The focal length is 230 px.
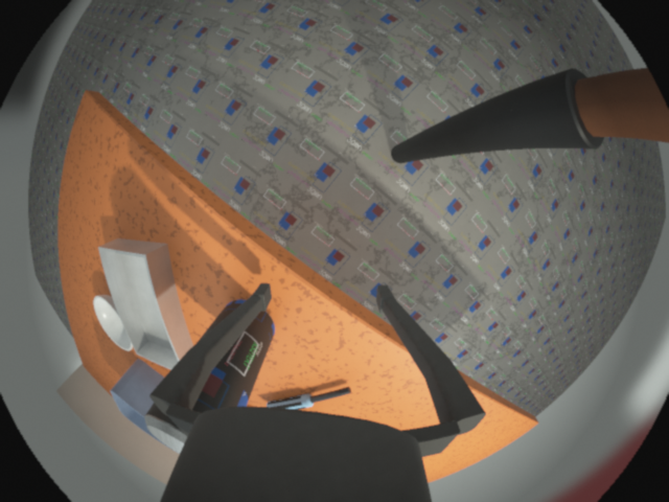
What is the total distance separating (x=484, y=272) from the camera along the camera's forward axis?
1112 mm

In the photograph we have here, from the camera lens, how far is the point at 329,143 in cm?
94.1

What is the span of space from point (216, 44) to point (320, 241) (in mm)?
1278

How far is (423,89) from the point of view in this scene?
0.822 m

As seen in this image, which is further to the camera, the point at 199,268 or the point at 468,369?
the point at 468,369

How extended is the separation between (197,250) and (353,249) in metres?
0.952

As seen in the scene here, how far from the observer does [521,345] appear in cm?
131.2

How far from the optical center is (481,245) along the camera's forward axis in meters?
1.060

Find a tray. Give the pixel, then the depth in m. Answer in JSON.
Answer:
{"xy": [141, 300], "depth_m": 0.197}

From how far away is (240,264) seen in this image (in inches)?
6.95

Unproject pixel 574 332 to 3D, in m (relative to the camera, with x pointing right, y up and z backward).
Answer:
(2.537, -0.857, -1.290)

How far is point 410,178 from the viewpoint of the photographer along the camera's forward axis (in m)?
0.974

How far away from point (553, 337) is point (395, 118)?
2.320 meters

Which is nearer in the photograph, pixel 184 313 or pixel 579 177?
pixel 184 313

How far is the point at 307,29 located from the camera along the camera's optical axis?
73.2 centimetres

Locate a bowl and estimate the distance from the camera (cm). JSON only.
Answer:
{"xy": [111, 321], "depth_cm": 20.9}

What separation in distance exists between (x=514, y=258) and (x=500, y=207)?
0.360 metres

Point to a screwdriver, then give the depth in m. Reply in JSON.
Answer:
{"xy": [306, 400], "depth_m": 0.216}

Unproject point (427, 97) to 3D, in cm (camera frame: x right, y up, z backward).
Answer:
(43.8, 72.6, -83.6)

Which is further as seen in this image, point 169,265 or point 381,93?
point 381,93
